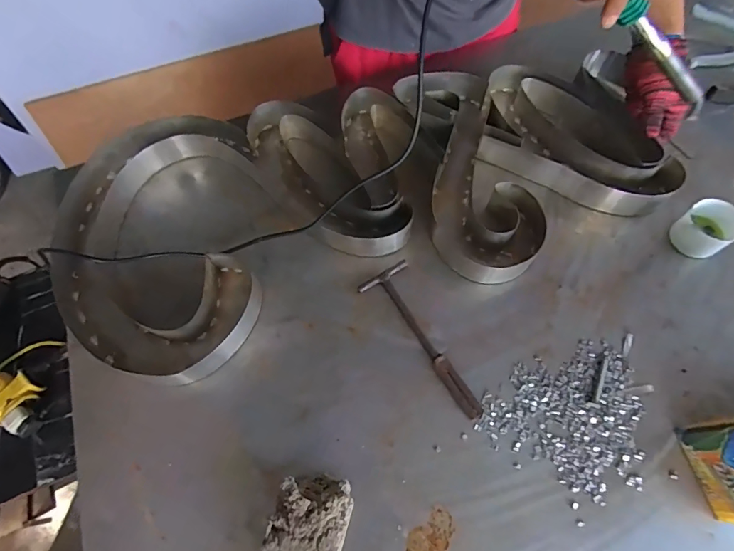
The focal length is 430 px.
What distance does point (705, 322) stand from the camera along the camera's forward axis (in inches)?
23.73

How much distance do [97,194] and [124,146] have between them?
9.4cm

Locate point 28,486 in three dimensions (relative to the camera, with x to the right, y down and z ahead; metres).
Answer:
(-0.555, 0.345, 0.680)

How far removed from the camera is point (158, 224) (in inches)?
26.30

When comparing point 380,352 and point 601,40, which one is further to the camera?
point 601,40

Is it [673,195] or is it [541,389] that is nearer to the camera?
[541,389]

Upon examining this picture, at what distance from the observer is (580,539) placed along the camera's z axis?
1.609ft

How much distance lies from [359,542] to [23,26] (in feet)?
6.150

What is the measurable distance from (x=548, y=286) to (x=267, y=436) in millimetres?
425

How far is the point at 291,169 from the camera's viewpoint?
2.308 feet

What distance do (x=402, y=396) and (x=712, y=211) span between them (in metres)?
0.489

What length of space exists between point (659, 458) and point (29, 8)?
6.727 feet

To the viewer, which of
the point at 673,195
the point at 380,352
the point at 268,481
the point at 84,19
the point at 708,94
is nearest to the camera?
the point at 268,481

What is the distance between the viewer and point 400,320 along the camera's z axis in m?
0.592

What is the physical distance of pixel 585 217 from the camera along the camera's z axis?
681 mm

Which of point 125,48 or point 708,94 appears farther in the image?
point 125,48

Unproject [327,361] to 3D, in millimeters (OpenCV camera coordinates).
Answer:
(-53, 113, 571)

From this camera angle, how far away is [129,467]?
520 mm

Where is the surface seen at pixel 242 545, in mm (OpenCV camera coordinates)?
(-143, 309, 489)

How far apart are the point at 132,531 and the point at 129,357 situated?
0.210 meters

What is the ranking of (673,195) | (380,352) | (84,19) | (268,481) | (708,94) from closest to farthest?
(268,481)
(380,352)
(673,195)
(708,94)
(84,19)

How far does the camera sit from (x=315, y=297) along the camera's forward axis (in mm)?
609

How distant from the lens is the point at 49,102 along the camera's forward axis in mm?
1422
